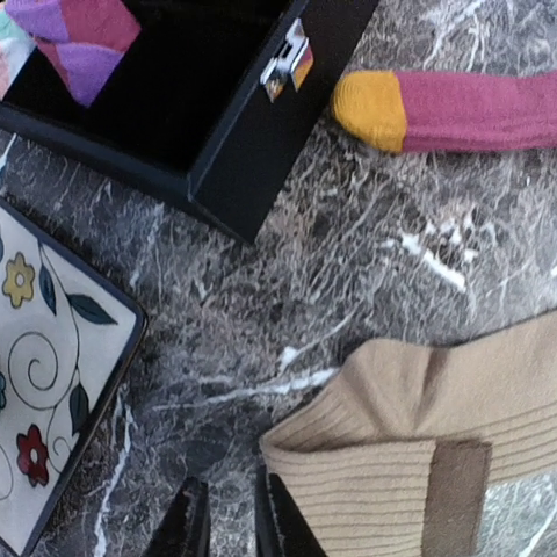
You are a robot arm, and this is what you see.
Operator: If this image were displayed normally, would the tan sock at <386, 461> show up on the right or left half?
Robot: Right
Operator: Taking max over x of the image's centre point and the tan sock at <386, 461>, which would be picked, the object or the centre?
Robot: The object
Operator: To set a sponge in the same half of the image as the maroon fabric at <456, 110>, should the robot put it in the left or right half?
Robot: Right
